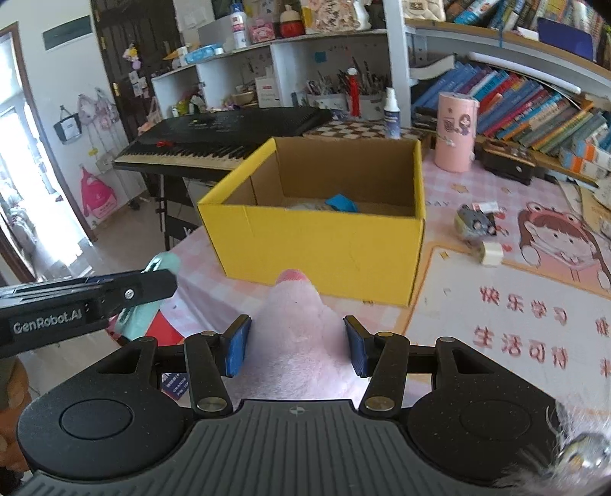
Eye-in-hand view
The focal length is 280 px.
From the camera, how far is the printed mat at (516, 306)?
26.4 cm
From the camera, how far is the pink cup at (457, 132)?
46.2 cm
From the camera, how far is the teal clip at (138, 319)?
15.4 cm
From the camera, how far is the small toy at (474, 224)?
32.0 cm
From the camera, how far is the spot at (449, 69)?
53.3 cm
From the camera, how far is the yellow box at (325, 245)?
27.8 cm
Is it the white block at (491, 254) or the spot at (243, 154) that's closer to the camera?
the white block at (491, 254)
